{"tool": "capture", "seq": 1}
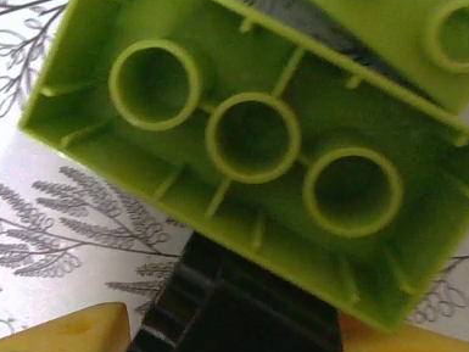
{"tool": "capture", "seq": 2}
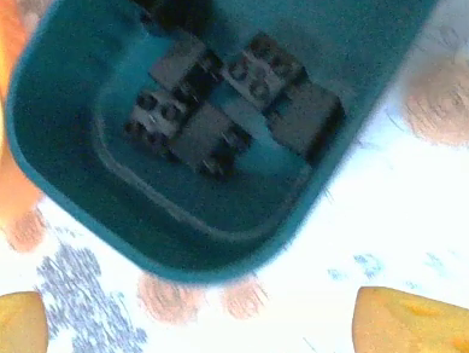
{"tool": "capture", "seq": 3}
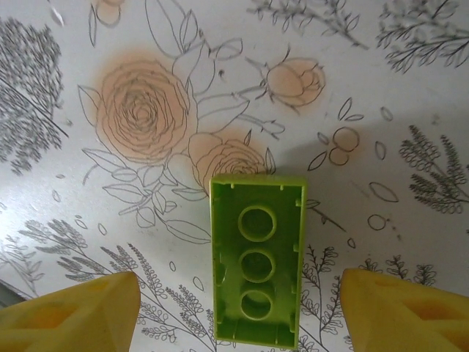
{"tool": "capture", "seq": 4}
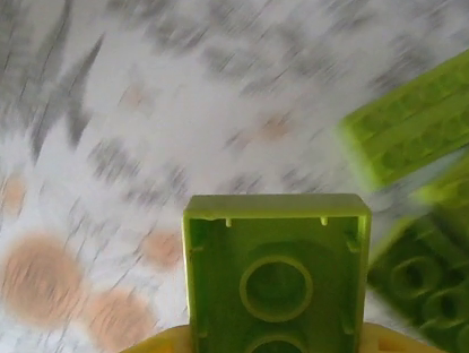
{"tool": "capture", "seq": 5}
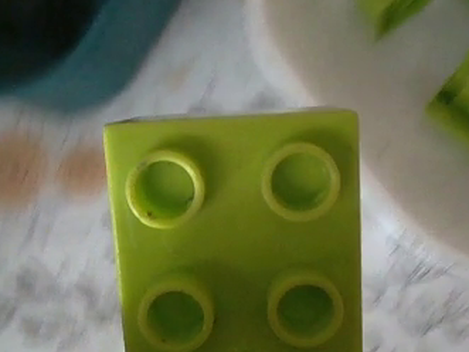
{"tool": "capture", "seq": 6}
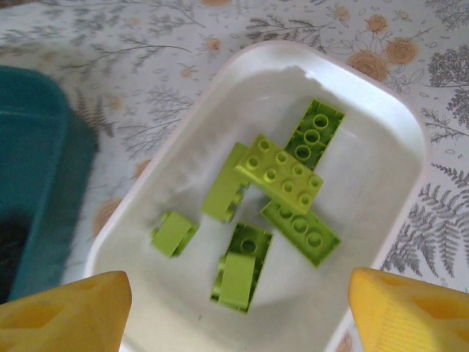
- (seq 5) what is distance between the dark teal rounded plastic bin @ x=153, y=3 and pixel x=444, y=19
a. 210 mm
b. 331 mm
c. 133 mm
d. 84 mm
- c
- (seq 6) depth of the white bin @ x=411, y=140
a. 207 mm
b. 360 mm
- a
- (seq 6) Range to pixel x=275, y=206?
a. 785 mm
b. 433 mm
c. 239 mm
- c
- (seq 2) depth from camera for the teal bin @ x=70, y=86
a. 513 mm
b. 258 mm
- b
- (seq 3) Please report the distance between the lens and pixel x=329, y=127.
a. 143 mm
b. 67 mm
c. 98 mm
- c
